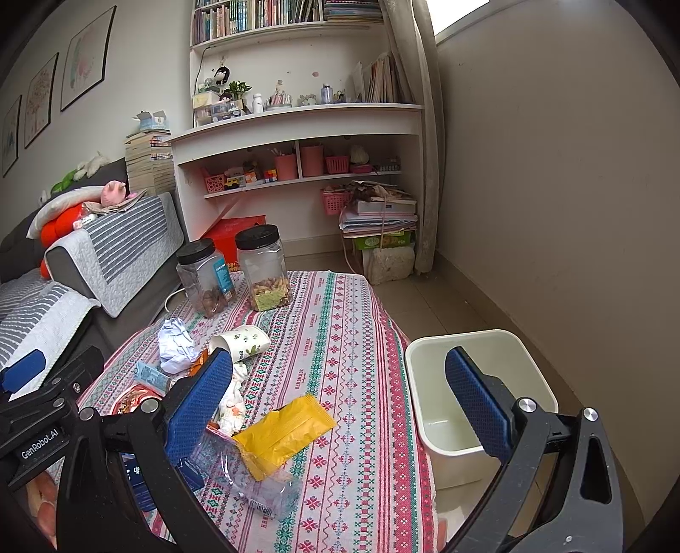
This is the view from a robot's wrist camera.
Query: The yellow wrapper located at (285, 430) — depth (cm)?
Result: About 28.2 cm
Query: Work out how much farther pixel (361, 360) lies from the camera than pixel (237, 420) does. In cm, please.
Result: About 11.6 cm
Query: Measure the straight-line distance from pixel (323, 165) to the white bin located at (437, 404). In cm, please.
Result: About 110.0 cm
Query: If I'm looking through this camera, how far away is pixel (165, 340) (cm)?
Result: About 37.5 cm
Query: At what distance from the camera does the white bin located at (437, 404) appear (cm)?
Result: About 49.5 cm
Query: Identify whichever of pixel (393, 488) and pixel (323, 165) lies farther from the camera.
Result: Pixel (323, 165)
